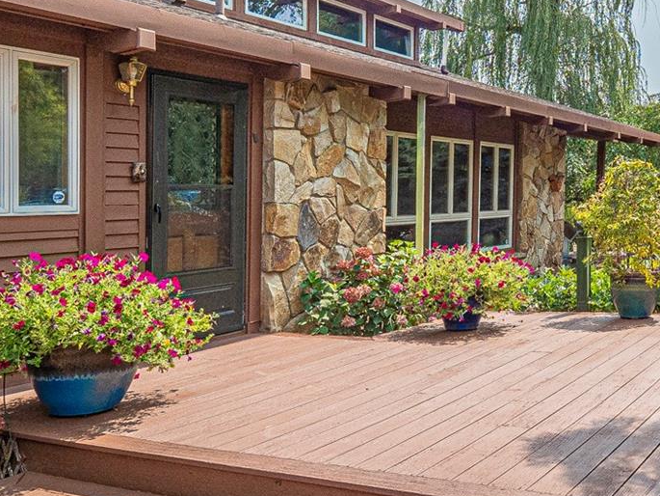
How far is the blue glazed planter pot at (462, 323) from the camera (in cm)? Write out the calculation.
Endpoints: (443, 323), (480, 319)
True size ~ 30.2 cm
Size in the image = sqrt((480 - 443)**2 + (323 - 319)**2) = 37 px
Focal length ~ 730 px
Distance = focal length * true size / size in the image = 730 * 30.2 / 37 = 595.8 cm
